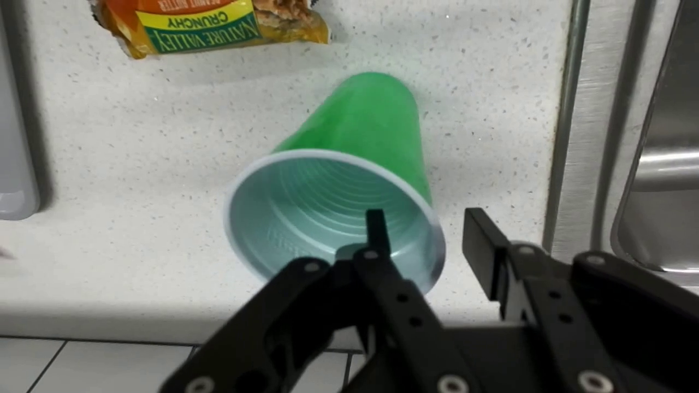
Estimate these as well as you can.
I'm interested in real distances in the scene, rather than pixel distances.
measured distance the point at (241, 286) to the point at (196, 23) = 27 cm
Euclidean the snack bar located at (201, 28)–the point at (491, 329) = 20 cm
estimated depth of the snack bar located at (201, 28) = 21 cm
